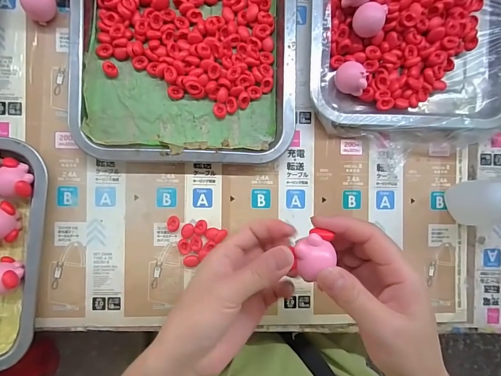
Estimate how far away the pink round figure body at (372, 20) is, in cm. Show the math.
Edges: (369, 1), (369, 38)
True size: about 3.6 cm
Size in the image = 38 - 1 = 37 px
Focal length: about 320 px
Distance from the camera = focal length * true size / size in the image = 320 * 3.6 / 37 = 31.1 cm
